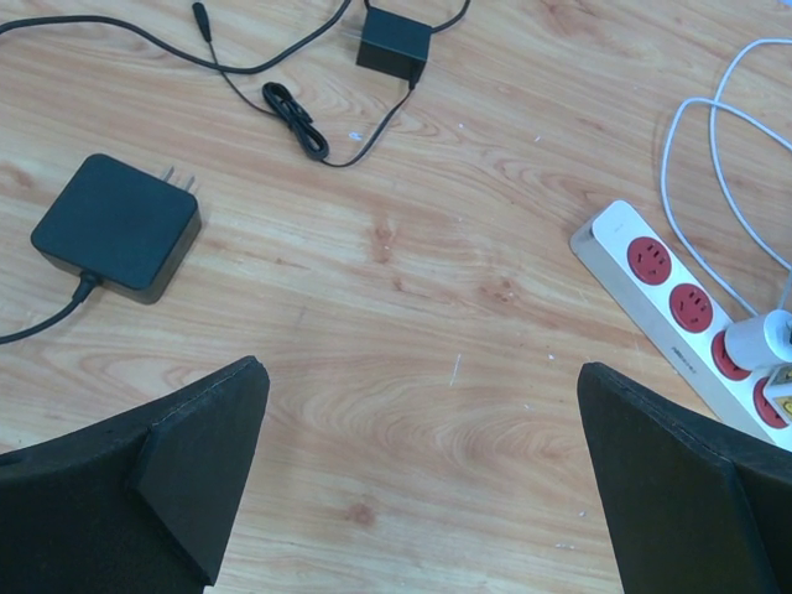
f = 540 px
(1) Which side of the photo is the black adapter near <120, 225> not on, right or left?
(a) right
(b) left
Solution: (a)
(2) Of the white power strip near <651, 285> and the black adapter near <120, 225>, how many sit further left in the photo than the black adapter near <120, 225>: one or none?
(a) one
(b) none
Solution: (b)
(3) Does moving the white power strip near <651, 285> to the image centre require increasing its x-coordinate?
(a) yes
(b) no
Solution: (b)
